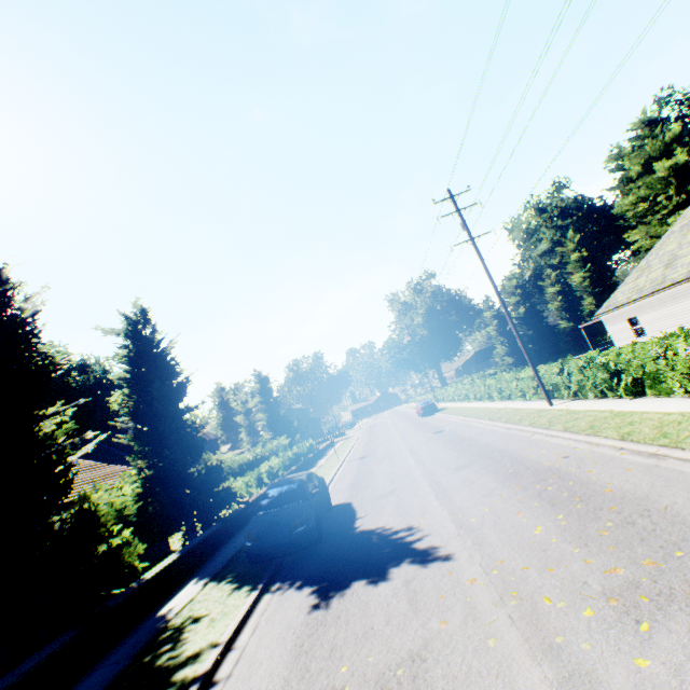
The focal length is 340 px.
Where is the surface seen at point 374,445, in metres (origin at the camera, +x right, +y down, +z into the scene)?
(2.34, 7.95, 27.20)

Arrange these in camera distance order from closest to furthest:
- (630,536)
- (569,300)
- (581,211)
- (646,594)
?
1. (646,594)
2. (630,536)
3. (569,300)
4. (581,211)

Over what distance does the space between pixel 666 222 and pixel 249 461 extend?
182 ft

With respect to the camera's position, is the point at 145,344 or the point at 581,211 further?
the point at 581,211

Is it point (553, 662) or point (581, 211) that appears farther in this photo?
point (581, 211)

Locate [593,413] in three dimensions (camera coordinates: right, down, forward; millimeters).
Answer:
(8464, 2332, 11750)

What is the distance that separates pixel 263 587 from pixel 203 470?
8.65 metres

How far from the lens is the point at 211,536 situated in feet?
40.5

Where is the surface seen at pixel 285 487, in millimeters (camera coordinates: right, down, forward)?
(-1851, 4419, 10672)

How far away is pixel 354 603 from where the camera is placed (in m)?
5.71

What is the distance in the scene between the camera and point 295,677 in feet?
14.7

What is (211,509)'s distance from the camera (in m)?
14.3

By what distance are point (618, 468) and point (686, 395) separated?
5177 mm

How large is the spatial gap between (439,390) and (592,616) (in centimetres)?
4514

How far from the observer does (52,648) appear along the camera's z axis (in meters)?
6.41

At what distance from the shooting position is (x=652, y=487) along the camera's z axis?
19.2ft

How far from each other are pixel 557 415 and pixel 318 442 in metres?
49.8

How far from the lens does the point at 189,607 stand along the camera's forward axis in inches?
311

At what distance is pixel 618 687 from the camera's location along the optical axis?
115 inches

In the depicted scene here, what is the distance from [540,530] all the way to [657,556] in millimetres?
1735

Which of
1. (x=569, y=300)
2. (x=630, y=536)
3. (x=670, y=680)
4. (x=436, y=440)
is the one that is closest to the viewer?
(x=670, y=680)

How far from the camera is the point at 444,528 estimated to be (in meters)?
7.27

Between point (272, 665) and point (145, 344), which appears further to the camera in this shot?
point (145, 344)
